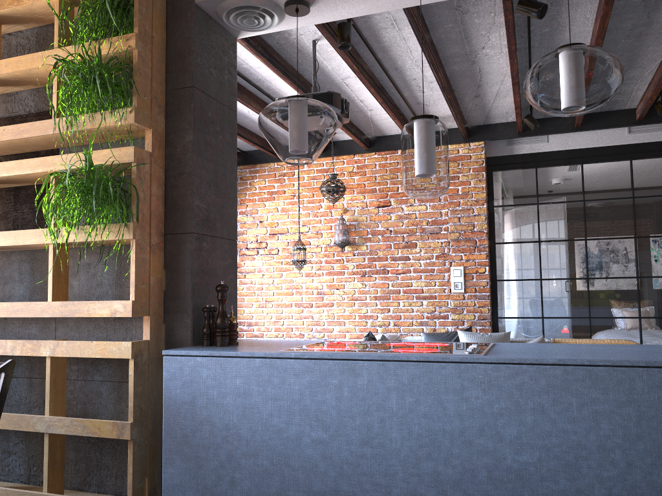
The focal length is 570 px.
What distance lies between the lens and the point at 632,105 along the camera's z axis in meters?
5.16

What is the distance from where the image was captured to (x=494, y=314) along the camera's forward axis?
226 inches

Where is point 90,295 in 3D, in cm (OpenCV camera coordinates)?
(-114, 21, 273)

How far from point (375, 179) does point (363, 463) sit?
14.2 ft

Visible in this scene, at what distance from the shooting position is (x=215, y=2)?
2649 mm

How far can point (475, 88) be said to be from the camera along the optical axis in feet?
15.4

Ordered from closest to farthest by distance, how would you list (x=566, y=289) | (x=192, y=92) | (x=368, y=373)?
(x=368, y=373) → (x=192, y=92) → (x=566, y=289)

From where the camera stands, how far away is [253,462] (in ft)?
7.07

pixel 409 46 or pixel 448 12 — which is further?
pixel 409 46

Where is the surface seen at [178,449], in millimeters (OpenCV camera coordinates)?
(-605, 785, 2268)

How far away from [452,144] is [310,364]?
4206mm

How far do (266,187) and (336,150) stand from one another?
93cm

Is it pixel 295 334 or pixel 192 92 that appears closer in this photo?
pixel 192 92

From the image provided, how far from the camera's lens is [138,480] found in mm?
2381

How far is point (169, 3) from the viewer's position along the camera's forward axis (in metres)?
2.69

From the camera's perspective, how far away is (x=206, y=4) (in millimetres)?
2664

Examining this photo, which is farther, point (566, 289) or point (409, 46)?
point (566, 289)

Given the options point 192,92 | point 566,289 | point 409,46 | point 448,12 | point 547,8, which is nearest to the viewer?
point 192,92

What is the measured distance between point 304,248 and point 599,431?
14.3ft

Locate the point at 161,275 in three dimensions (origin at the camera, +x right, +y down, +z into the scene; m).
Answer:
(-0.76, 0.11, 2.57)

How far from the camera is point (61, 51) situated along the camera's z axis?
2613 mm

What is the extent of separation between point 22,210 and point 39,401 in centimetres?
96

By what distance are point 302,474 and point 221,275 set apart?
1066 millimetres
